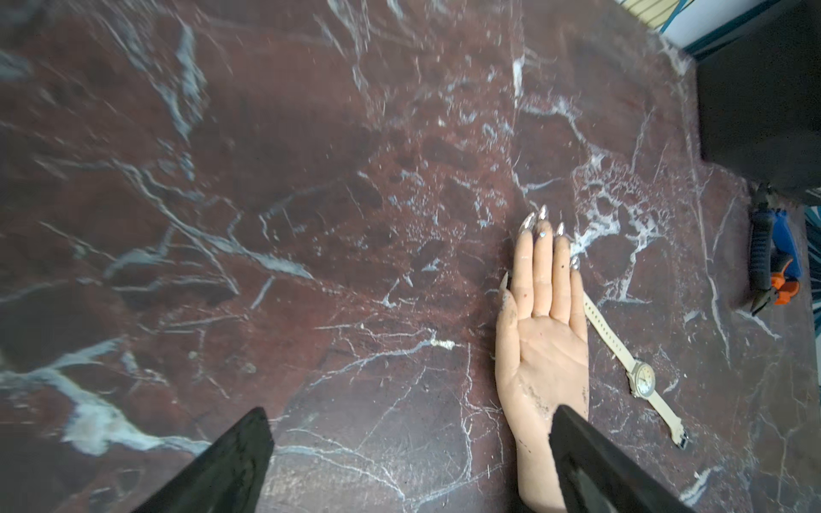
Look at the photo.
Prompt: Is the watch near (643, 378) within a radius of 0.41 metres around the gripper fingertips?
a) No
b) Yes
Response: b) Yes

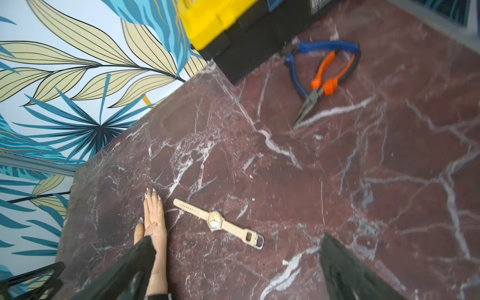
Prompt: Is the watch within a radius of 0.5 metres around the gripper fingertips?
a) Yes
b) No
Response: a) Yes

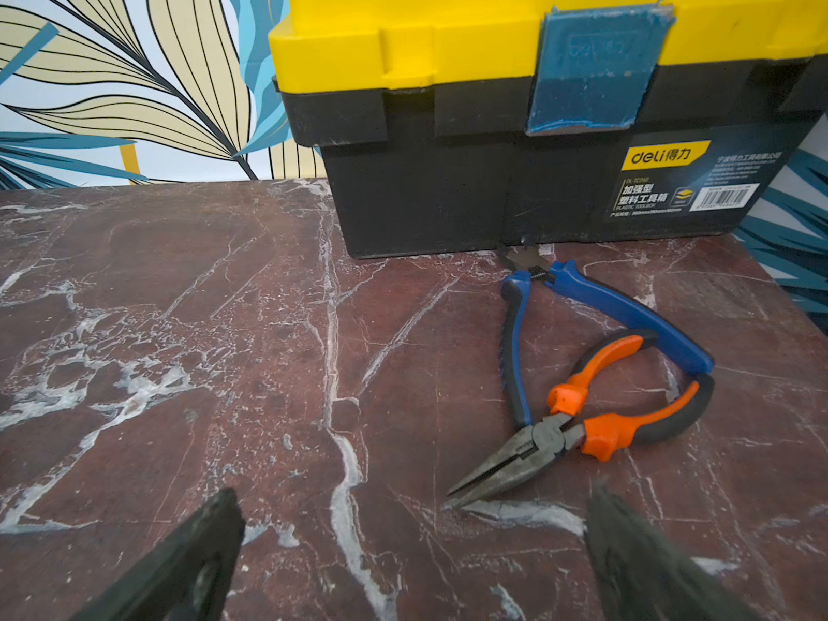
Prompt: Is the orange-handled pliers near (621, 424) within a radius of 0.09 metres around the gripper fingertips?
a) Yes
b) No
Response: b) No

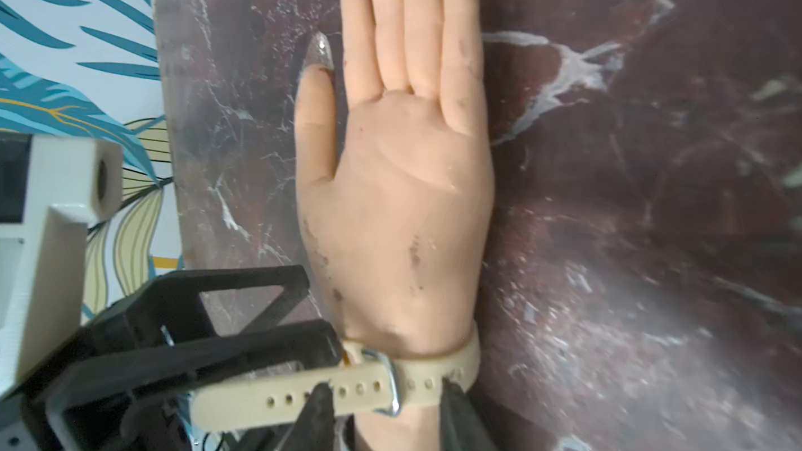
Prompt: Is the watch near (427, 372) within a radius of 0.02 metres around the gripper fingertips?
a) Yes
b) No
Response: b) No

